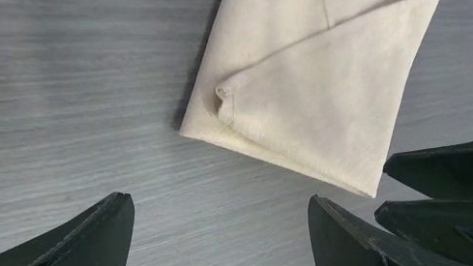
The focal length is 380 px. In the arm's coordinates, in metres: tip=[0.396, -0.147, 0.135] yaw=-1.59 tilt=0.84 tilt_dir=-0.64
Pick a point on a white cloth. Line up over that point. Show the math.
White cloth: pixel (329, 2)
Spot straight below the gripper: (120, 146)
Offset right in the picture ≈ 0.180 m
Offset up in the picture ≈ 0.103 m
Picture right, in the arm's axes = (cos(yaw), sin(yaw)) = (cos(-1.59), sin(-1.59)) = (-0.019, -1.000)
Picture up, in the arm's axes = (-sin(yaw), cos(yaw)) = (1.000, -0.019)
Move = offset right × picture right + offset up × picture up = 0.180 × (-0.019, -1.000) + 0.103 × (1.000, -0.019) = (0.100, -0.182) m
Target = tip + move = (0.396, -0.147) + (0.100, -0.182) = (0.496, -0.329) m
Distance to move = √(0.100² + (-0.182)²) = 0.208 m
Lined up before the move (within 0.02 m)? 0.208 ≥ 0.02, so no
